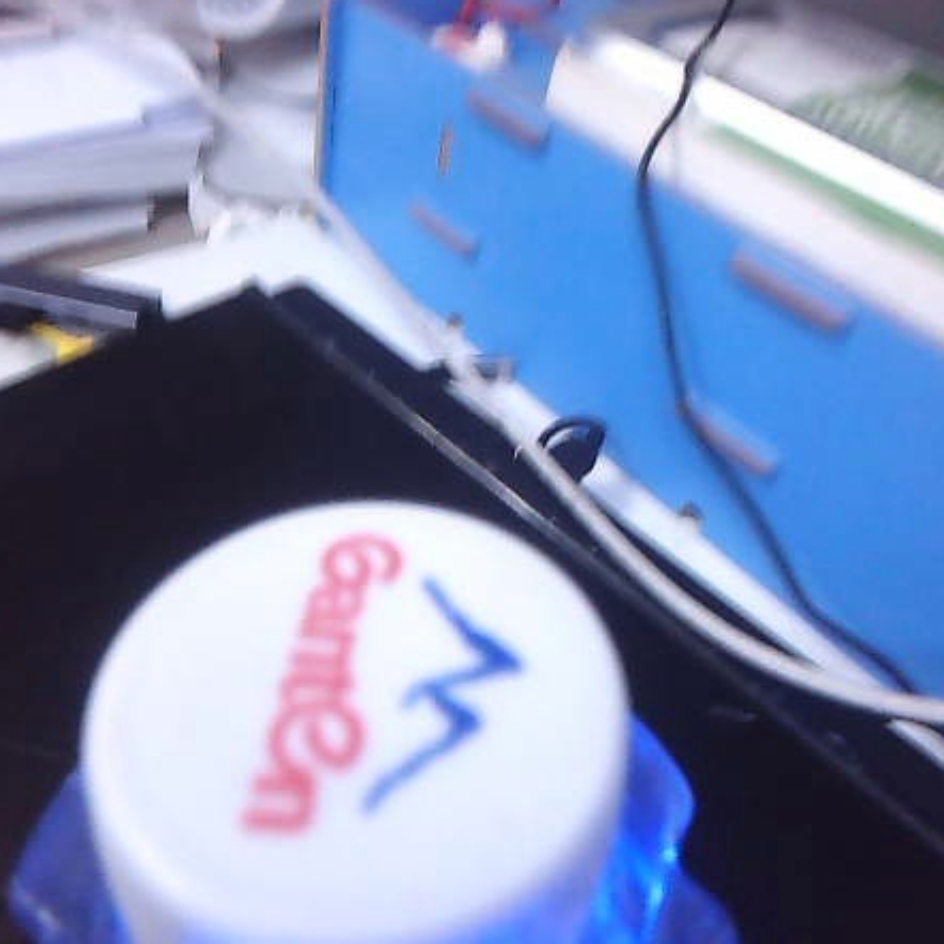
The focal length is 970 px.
The lateral shift required before the jaws line up with the dark lid near (43, 537) is 12.2 cm left.
Looking down the gripper's axis, the fingertips are behind the dark lid near (43, 537) by 16.1 cm.
